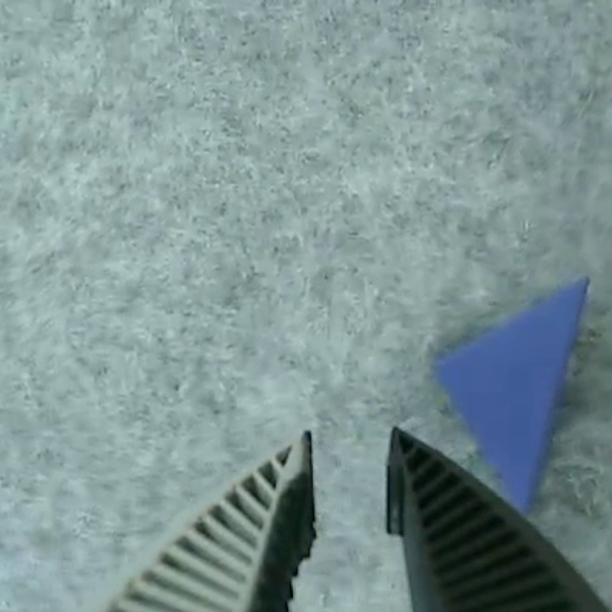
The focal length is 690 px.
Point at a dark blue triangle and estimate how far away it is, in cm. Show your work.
Pixel: (517, 382)
Endpoints: (436, 367), (561, 398)
Apparent size = √((561 − 436)² + (398 − 367)²) = 129 px
Actual size ≈ 3.4 cm
Depth = focal length × actual size / apparent size = 690 × 3.4 / 129 = 18.2 cm
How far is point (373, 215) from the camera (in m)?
0.20
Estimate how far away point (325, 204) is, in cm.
20.2
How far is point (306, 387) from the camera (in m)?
0.20
